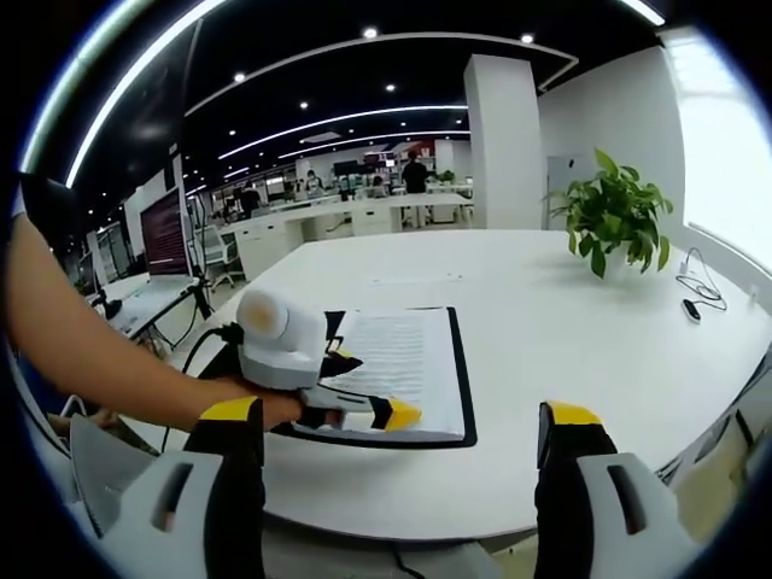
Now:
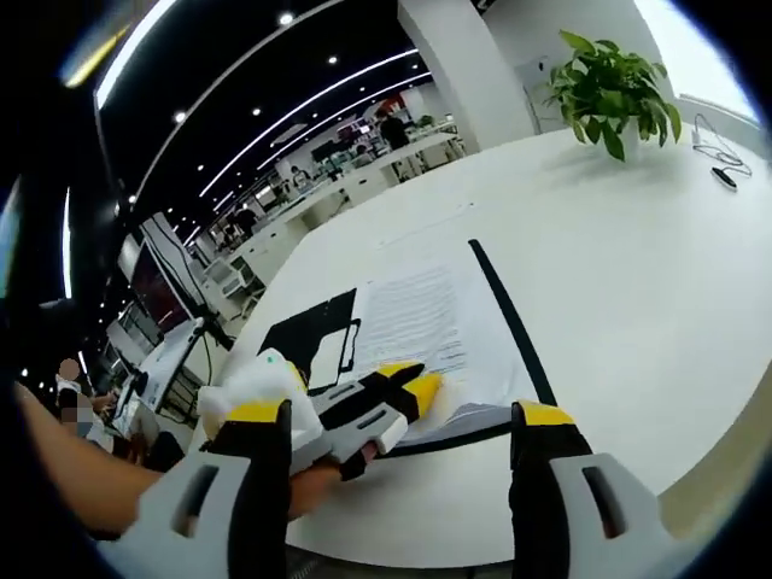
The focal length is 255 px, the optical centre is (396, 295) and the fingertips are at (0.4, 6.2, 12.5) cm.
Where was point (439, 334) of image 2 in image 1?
[404, 367]
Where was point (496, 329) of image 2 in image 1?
[449, 381]
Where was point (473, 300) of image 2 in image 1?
[437, 353]
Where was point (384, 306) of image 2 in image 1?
[364, 333]
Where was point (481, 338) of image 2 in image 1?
[437, 383]
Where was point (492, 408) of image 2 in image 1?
[439, 432]
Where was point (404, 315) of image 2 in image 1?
[379, 343]
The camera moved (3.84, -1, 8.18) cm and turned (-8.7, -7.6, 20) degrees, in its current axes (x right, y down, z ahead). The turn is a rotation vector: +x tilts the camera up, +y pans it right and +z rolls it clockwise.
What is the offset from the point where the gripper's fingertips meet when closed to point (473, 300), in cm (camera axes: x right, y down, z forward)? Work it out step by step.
Match in image 1: (437, 353)
Lens distortion: small
With the camera's turn undone = (437, 353) rotated by (8.7, 7.6, -20) degrees = (482, 292)
Shift in x = 482 − 473 = 9 px, too small to triangulate
Estimated depth ≈ 29.8 cm
Right of the camera ≈ 9.3 cm
Down from the camera ≈ 0.6 cm
Offset = (right, down, depth) − fingertips = (9.3, 0.6, 29.8) − (0.4, 6.2, 12.5) = (8.9, -5.6, 17.3) cm
Would the fingertips close on that exact spot? no
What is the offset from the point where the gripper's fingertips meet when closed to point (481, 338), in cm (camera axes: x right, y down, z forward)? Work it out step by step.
Match in image 1: (437, 383)
Lens distortion: too large to triangulate
Estimated depth ≈ 24.9 cm
Right of the camera ≈ 8.8 cm
Down from the camera ≈ 4.4 cm
Offset = (right, down, depth) − fingertips = (8.8, 4.4, 24.9) − (0.4, 6.2, 12.5) = (8.4, -1.8, 12.4) cm
Would the fingertips close on that exact spot? no
